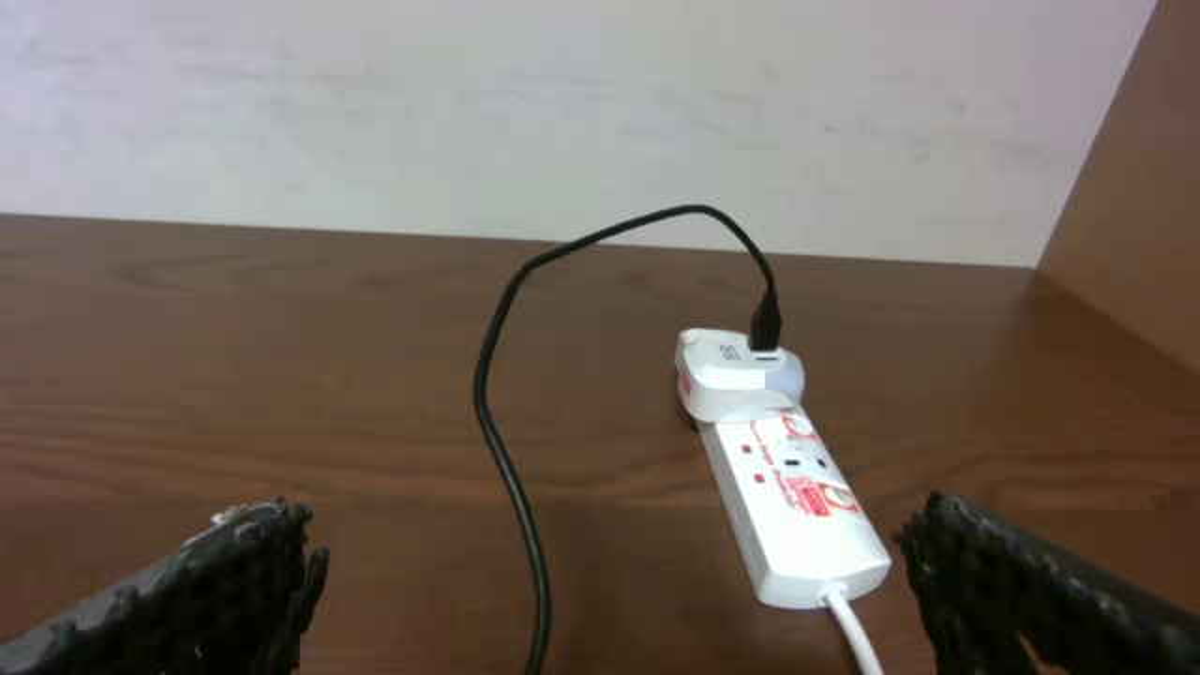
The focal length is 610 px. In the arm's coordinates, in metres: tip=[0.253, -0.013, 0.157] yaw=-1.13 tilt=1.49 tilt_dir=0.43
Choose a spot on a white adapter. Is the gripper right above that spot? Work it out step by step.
White adapter: at (737, 368)
Going straight down, the gripper lands: below the image
Offset right in the image ~ 0.086 m
Offset up in the image ~ 0.223 m
Image right, in the arm's axes = (cos(yaw), sin(yaw)) = (cos(-1.13), sin(-1.13)) = (0.427, -0.904)
Image up, in the arm's axes = (-sin(yaw), cos(yaw)) = (0.904, 0.427)
Move = offset right * image right + offset up * image up = 0.086 * (0.427, -0.904) + 0.223 * (0.904, 0.427) = (0.238, 0.017) m
New position = tip + move = (0.253, -0.013) + (0.238, 0.017) = (0.491, 0.004) m
Distance to move = sqrt(0.238**2 + 0.017**2) = 0.239 m
Lined up (within 0.02 m)? 0.239 >= 0.02, so no
